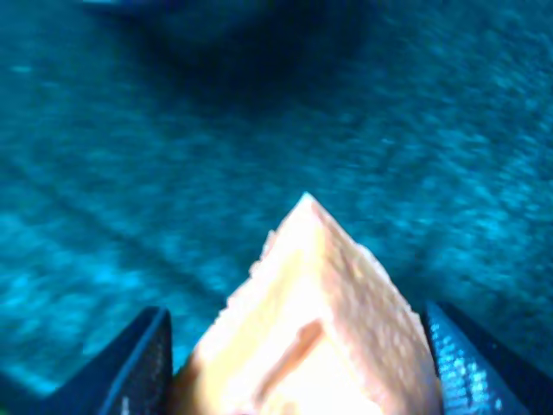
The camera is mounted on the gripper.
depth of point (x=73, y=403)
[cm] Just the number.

7.2

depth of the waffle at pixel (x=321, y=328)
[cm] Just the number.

8.9

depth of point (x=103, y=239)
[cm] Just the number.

20.0

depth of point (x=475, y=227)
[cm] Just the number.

18.8

